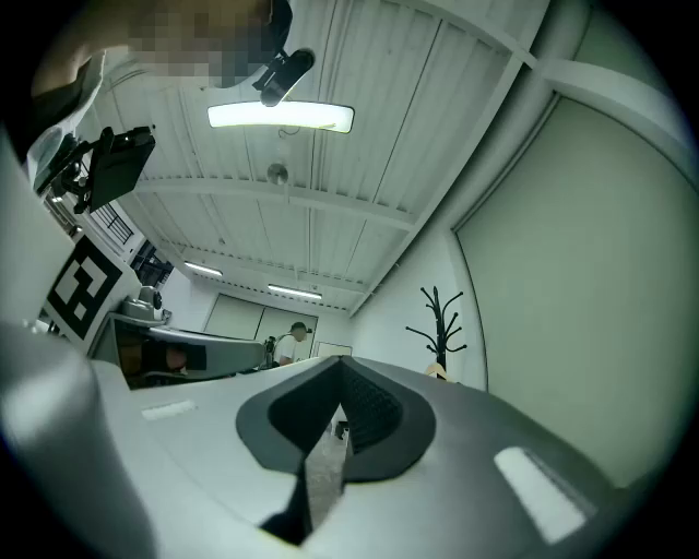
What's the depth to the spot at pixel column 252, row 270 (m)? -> Looks like 3.28m.
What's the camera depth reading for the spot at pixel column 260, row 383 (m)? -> That's 0.06m.
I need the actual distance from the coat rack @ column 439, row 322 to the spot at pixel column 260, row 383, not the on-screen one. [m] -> Around 1.04m.
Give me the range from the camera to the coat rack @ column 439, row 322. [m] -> Its depth is about 0.89m.
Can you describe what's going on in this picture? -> This is a wide fisheye view looking up and across a bright indoor room with a white ribbed ceiling and long light fixtures. A gripper with dark jaws fills the bottom, and a person in a green cap and light top stands in the background. Another person is partly visible close up at the top left, and a black branching stand is near the wall on the right.
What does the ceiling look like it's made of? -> White-painted corrugated metal
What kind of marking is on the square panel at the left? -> It has a blocky black-and-white pattern, like a printed fiducial marker.
